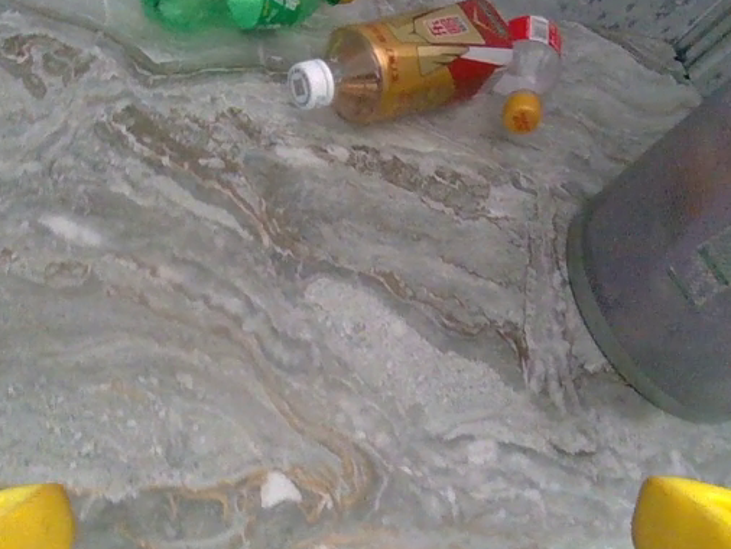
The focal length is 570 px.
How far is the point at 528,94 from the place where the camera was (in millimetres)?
463

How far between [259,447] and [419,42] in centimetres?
28.5

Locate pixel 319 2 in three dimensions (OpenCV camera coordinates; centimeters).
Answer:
(-3.4, -20.2, 42.8)

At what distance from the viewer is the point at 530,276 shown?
0.436 metres

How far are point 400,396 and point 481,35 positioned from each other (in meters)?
0.274

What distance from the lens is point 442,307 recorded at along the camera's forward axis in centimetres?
38.8

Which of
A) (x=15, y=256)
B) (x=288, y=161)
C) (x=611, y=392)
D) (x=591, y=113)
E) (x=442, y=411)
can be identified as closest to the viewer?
(x=15, y=256)

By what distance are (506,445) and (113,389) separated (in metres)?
0.238

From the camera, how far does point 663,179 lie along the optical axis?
397 mm

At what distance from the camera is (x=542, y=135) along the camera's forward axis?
1.713 feet

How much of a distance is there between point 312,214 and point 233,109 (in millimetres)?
92

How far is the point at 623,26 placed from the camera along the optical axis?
0.706 meters

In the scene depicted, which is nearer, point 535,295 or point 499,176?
point 535,295

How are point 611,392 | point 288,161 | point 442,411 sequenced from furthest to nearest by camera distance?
point 611,392
point 288,161
point 442,411

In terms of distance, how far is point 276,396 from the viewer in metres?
0.311

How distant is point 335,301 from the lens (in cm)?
35.5

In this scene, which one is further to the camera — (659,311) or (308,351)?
(659,311)

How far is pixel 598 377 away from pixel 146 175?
0.342m

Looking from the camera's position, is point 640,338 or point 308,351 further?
point 640,338

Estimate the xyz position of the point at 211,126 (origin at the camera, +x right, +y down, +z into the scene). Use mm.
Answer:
(-101, -97, 373)

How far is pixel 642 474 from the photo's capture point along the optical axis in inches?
15.63

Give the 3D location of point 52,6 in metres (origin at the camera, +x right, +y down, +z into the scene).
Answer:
(-0.202, -0.174, 0.363)

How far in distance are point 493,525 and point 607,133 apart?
1.327 ft
